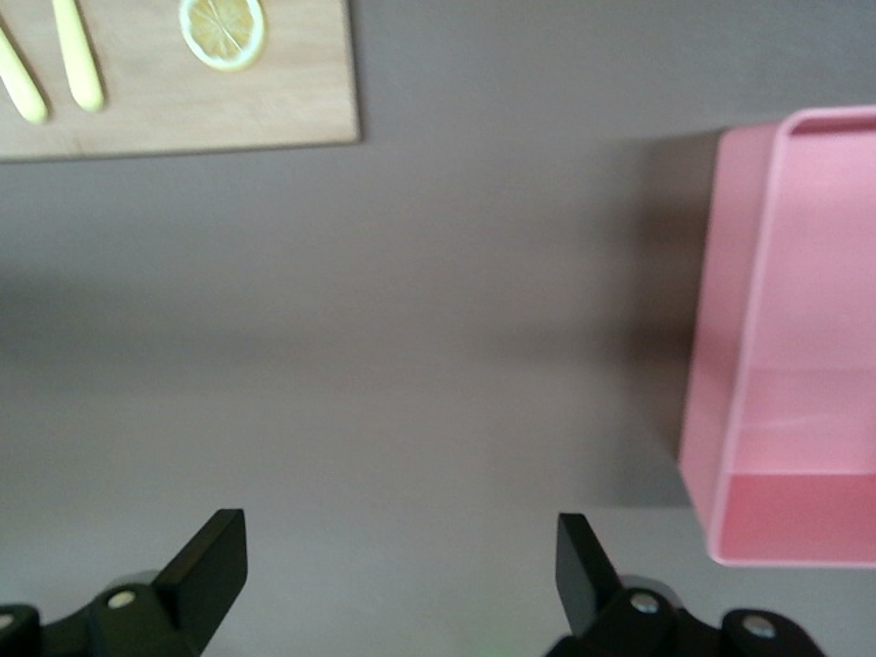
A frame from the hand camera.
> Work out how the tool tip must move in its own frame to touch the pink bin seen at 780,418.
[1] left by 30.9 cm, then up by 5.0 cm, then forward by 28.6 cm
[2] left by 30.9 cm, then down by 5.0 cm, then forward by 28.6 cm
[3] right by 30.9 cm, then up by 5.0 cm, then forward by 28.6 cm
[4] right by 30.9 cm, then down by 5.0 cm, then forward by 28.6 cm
4
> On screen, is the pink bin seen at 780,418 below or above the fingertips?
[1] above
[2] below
1
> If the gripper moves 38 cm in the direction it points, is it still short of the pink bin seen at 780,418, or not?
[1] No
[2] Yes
1
